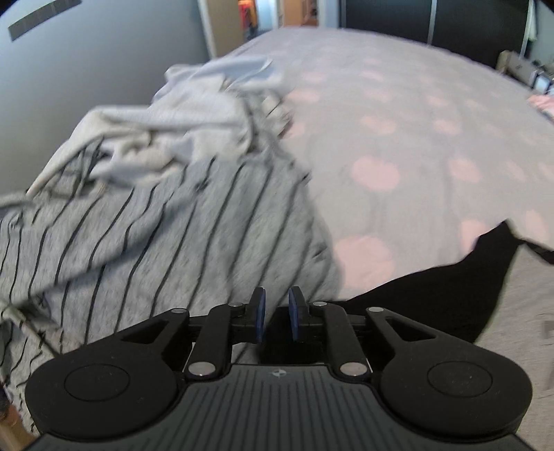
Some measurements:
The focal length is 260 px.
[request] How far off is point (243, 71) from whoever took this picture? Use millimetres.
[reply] 394 millimetres
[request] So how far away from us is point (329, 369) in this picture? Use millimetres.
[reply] 60 millimetres
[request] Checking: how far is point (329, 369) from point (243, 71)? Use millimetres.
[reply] 468 millimetres
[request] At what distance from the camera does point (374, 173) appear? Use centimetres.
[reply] 36.3 centimetres
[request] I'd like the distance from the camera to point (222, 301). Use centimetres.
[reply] 18.3 centimetres
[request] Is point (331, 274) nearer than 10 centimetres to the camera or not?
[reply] no
